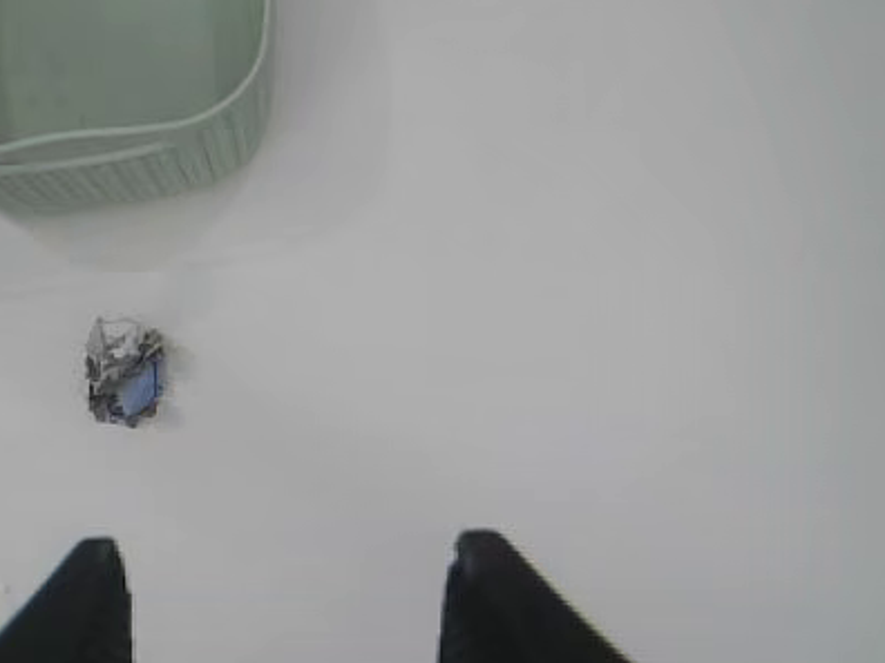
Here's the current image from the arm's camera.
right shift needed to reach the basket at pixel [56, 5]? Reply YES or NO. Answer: NO.
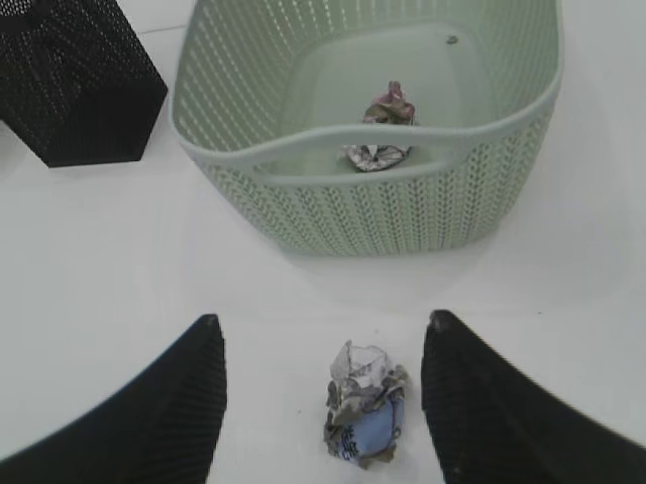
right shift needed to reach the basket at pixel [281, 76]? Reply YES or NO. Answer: NO.
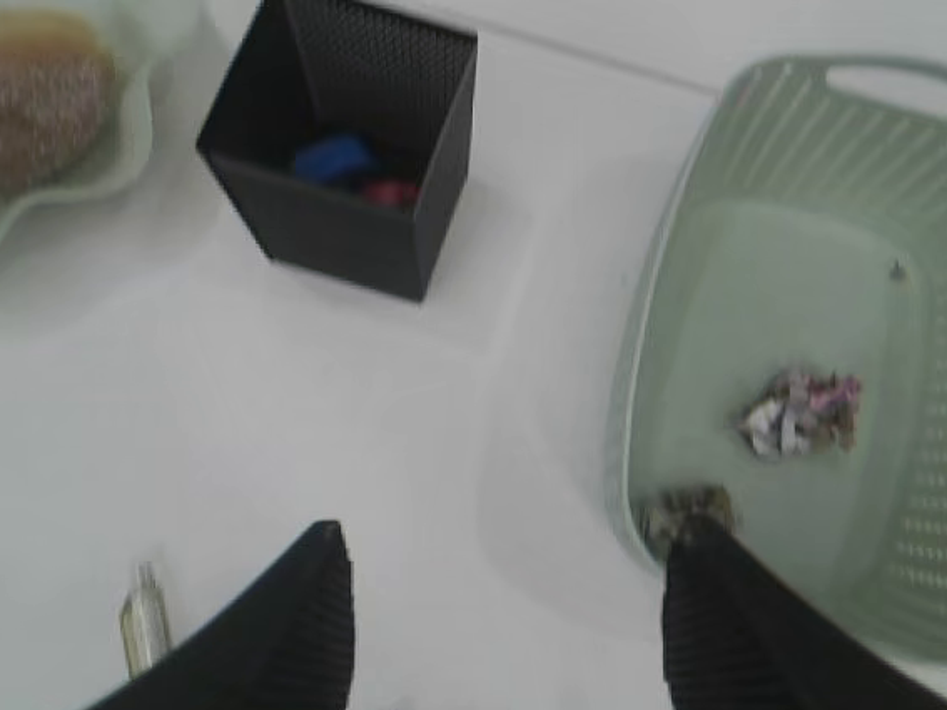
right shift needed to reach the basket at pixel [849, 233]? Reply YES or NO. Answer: YES.
